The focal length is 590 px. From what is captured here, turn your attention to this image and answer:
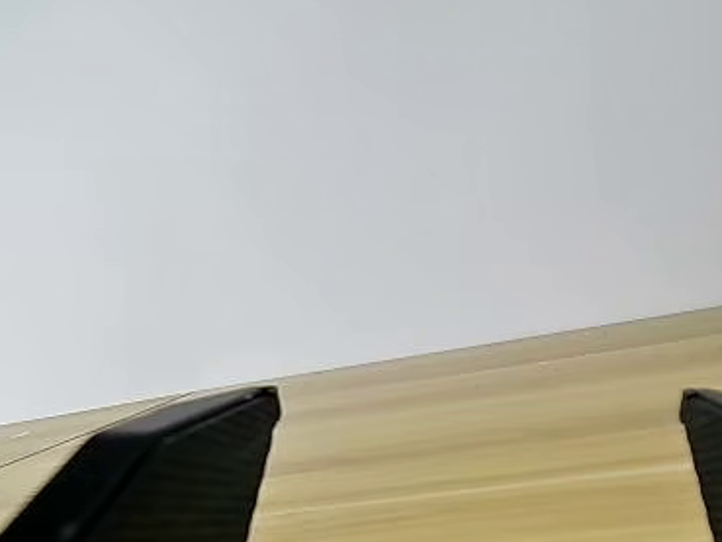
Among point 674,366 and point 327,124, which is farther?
point 327,124

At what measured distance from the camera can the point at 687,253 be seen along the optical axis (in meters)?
0.52

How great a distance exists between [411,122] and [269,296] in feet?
0.76

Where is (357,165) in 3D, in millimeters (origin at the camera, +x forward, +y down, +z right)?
(598, -101, -2)

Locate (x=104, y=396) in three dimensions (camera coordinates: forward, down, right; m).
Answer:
(0.734, 0.147, -0.288)

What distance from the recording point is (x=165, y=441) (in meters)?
0.07

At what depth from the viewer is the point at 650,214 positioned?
1.721 ft

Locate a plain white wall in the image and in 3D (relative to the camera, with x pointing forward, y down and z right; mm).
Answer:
(421,79), at (566, -176, 58)

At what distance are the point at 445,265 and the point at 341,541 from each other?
33.0 cm

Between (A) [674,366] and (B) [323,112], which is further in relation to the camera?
(B) [323,112]

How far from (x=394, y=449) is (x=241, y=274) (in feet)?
0.99

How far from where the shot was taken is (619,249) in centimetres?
53.7

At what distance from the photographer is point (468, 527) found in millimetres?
288

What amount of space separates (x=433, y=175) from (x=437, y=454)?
290mm

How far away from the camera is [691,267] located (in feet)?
1.71

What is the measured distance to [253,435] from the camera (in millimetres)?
95

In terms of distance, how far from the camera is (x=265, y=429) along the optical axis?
0.10 metres

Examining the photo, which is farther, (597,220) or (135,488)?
(597,220)
